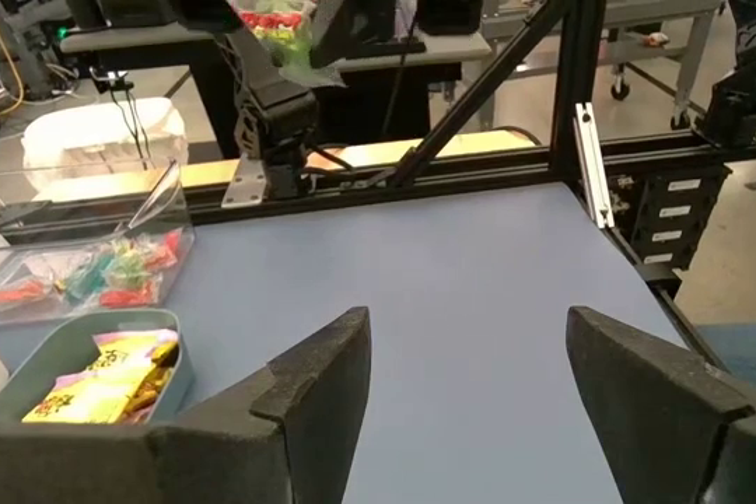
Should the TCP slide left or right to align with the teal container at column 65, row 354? Left for the teal container at column 65, row 354.
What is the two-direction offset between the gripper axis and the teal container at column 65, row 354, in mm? Go 301 millimeters left and 140 millimeters down.
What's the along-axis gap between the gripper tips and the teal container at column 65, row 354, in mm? 213 millimeters.
